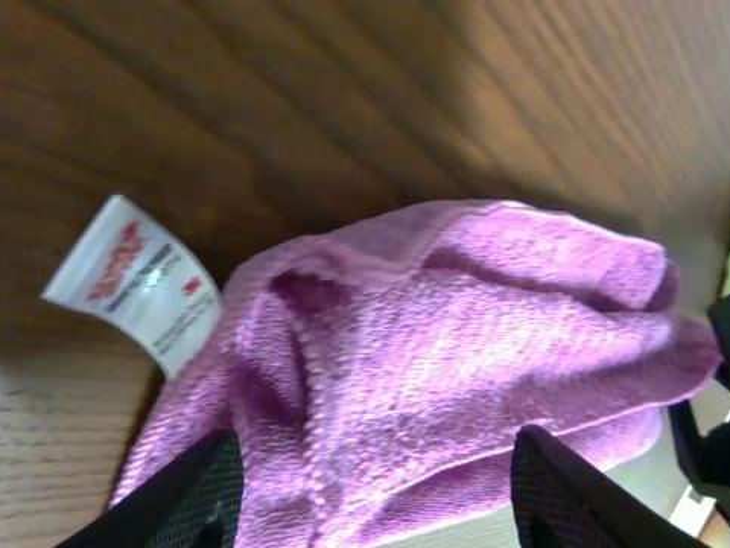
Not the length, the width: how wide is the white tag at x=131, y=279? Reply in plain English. Around 0.022 metres, I'd say.
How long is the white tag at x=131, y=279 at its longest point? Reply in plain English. Roughly 0.034 metres at its longest.
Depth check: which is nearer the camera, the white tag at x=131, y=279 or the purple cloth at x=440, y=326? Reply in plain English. Closer: the white tag
